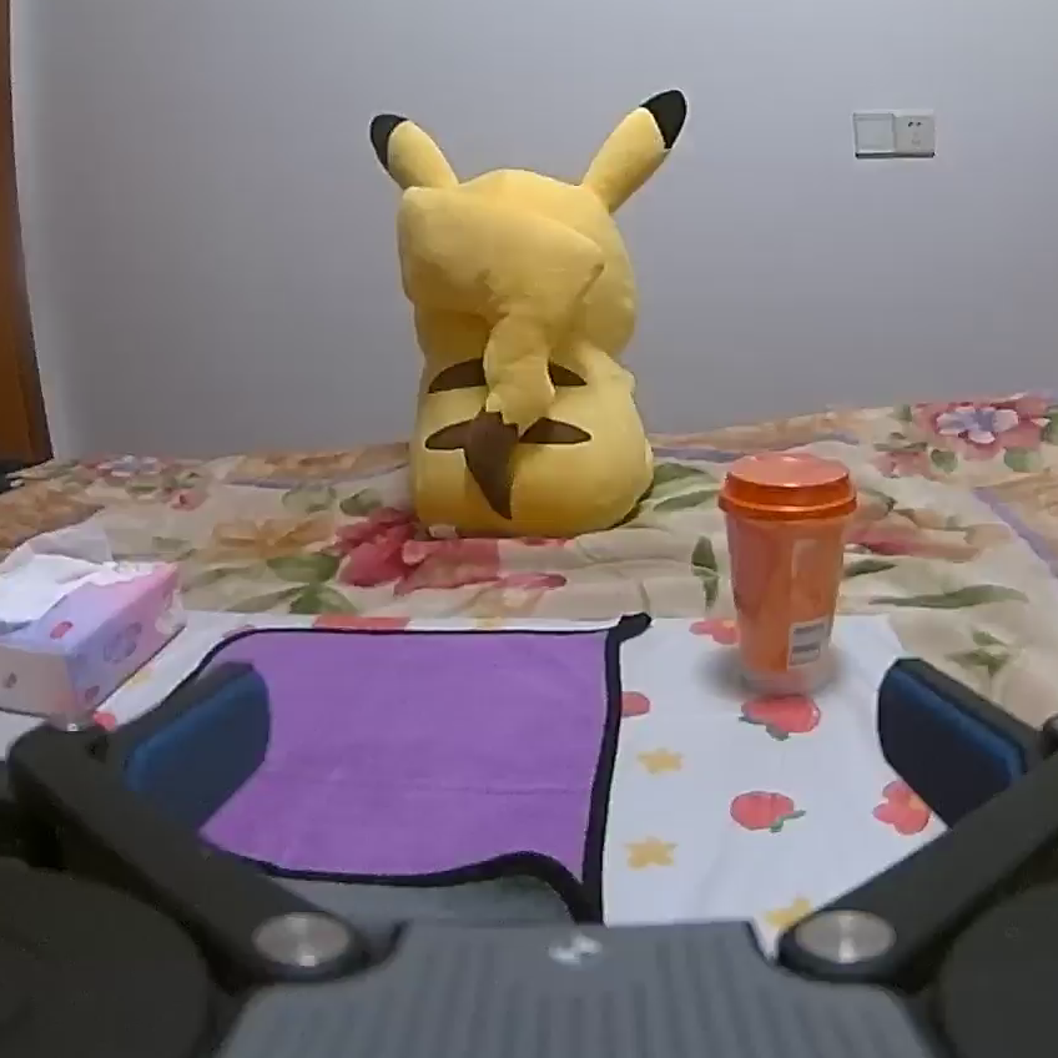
1. Numbering the items starting from the image's right edge, which gets number 1, the orange cup or the yellow plush toy?
the orange cup
2. If this photo were flipped top-to-bottom, would the orange cup be to the left or right of the yellow plush toy?
right
3. Pulling a blind down over this picture from the top, which disappears first: the orange cup or the yellow plush toy?
the yellow plush toy
4. Leaving out the nearer of the yellow plush toy and the orange cup to the camera, is the yellow plush toy the one left?
yes
5. Suppose you list the objects from nearest to farthest relative to the camera. Is the orange cup listed later than the yellow plush toy?
no
